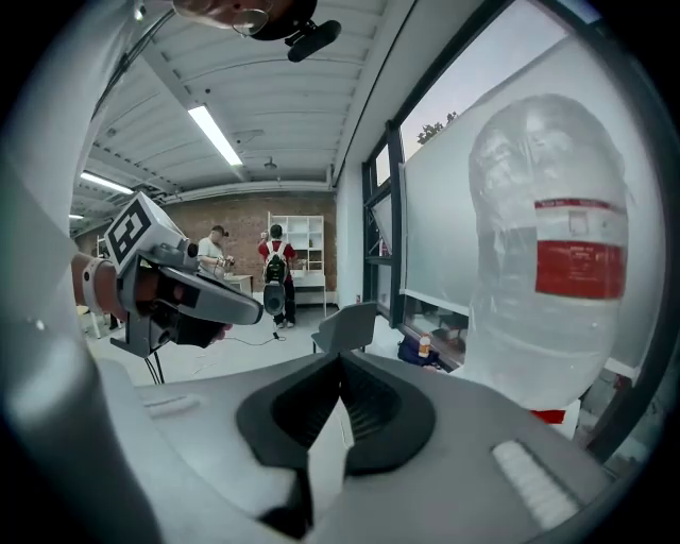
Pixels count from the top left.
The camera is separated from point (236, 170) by 225.4 cm.
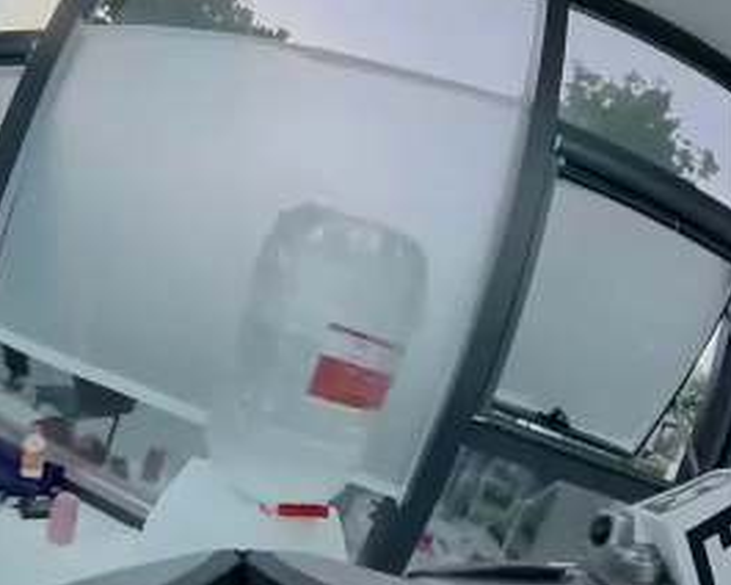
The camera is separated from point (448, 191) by 123.1 cm.
